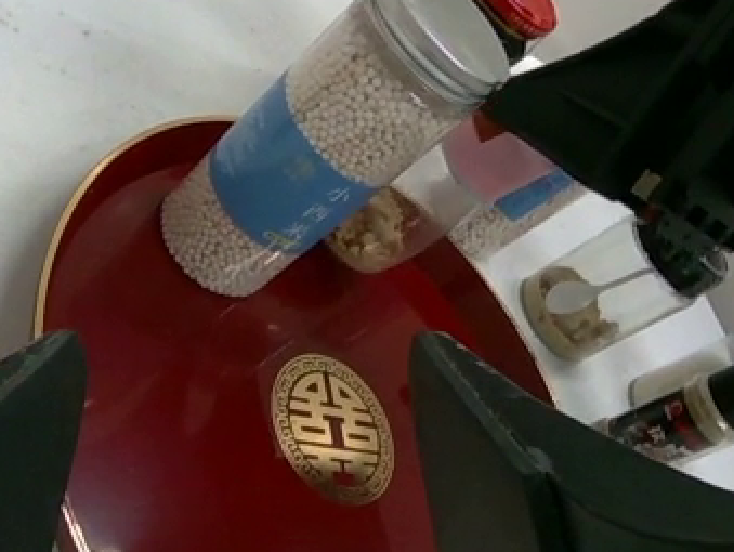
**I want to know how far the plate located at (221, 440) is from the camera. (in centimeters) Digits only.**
32.8

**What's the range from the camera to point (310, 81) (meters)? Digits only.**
0.300

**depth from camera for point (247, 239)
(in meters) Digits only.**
0.336

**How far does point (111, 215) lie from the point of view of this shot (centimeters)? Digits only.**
34.4

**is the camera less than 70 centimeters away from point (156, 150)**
yes

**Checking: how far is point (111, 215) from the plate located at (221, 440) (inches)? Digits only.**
4.1

